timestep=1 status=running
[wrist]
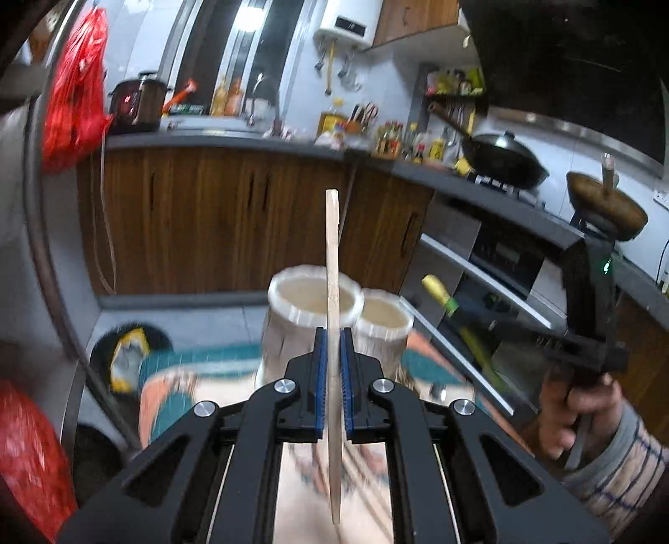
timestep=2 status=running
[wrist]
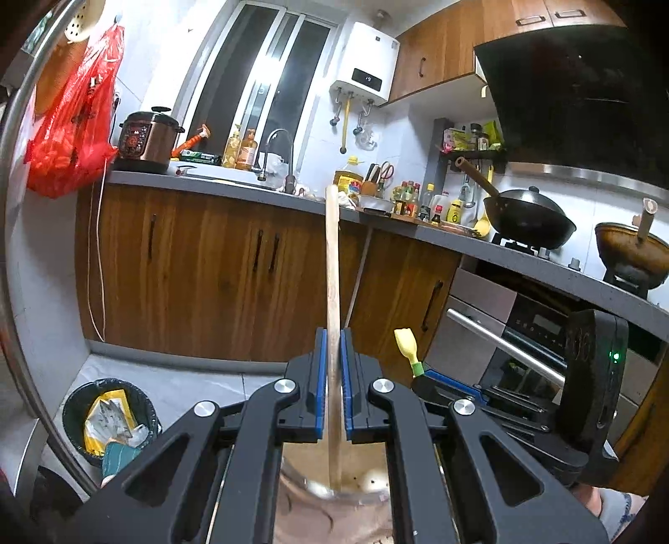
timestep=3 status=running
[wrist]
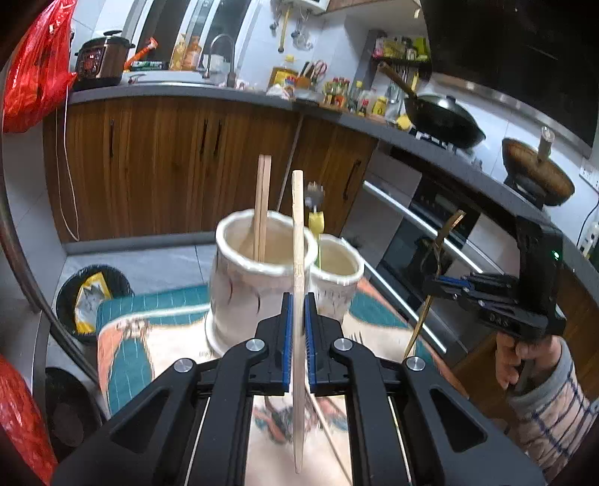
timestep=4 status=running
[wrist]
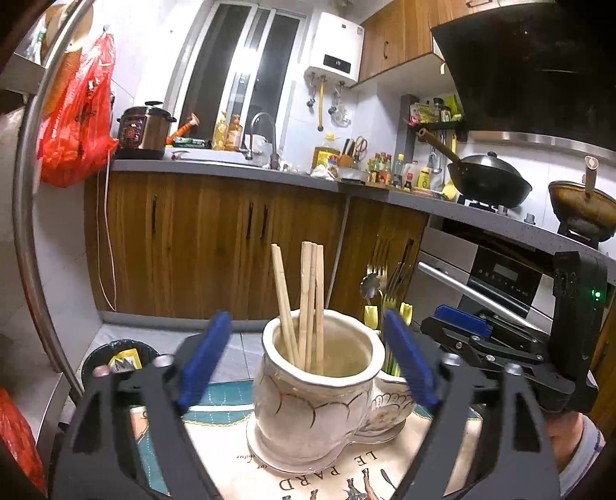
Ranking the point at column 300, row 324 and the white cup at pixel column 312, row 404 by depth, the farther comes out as the point at column 300, row 324.
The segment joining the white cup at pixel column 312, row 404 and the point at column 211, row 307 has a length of 1016mm.
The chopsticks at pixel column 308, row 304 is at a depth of 186mm.
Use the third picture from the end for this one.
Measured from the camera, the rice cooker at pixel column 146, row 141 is 709mm away.
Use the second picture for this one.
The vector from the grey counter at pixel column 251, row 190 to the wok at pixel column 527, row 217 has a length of 894mm.
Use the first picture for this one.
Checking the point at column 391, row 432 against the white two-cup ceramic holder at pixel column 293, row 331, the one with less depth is the point at column 391, row 432.
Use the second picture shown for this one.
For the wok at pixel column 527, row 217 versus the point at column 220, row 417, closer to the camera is the point at column 220, row 417.
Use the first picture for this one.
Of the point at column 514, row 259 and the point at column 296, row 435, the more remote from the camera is the point at column 514, row 259.
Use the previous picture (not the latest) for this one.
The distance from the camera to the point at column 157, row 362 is 196mm.
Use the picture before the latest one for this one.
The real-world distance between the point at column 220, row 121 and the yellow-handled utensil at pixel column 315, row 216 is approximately 815mm.
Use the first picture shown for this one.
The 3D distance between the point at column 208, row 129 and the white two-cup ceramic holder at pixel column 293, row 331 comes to 1439mm.
